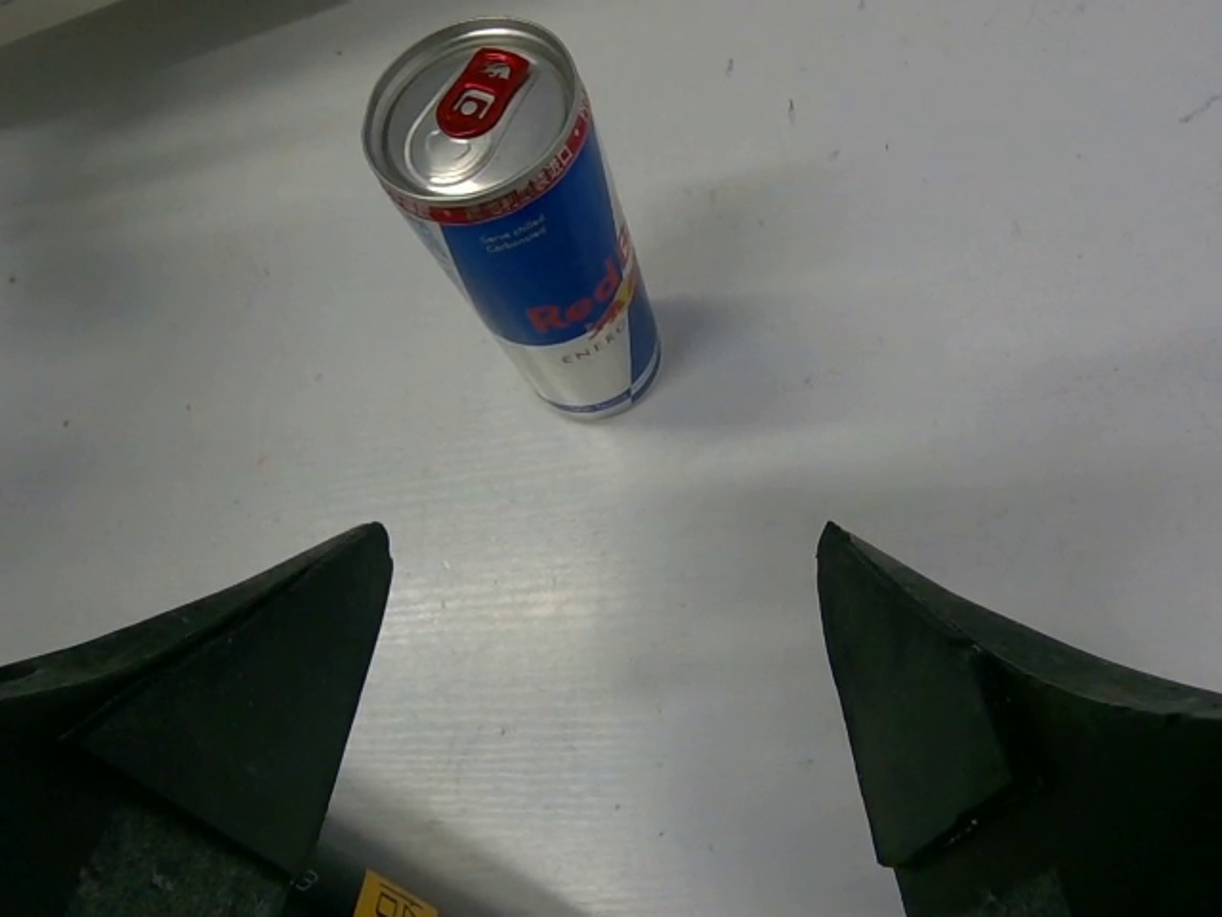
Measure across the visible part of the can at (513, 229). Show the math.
Actual span ≈ 4.7 cm
Opposite edges: (442, 265), (611, 180)
Apparent span = √((611 - 442)² + (265 - 180)²) = 189 px
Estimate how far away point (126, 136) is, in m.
0.383
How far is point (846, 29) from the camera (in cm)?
32.0
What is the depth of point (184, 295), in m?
0.343
